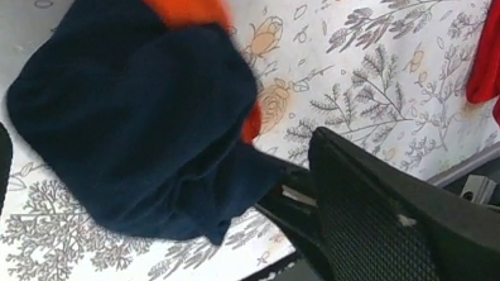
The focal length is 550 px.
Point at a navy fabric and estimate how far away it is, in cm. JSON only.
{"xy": [131, 96], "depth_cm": 13.5}
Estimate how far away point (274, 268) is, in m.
0.328
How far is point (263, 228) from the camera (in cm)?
30.1
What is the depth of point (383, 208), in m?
0.098
